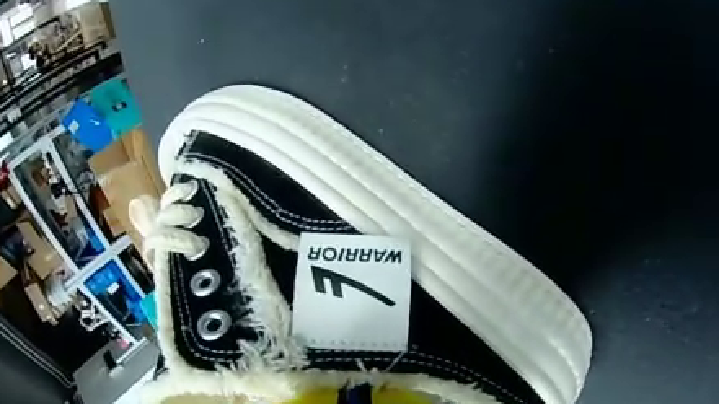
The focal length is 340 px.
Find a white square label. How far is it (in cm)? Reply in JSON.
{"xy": [351, 277], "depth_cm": 10.5}
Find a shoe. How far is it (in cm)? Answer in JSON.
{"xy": [264, 171], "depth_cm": 12.9}
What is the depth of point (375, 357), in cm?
9.6
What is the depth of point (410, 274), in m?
0.10
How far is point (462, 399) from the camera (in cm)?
9.0
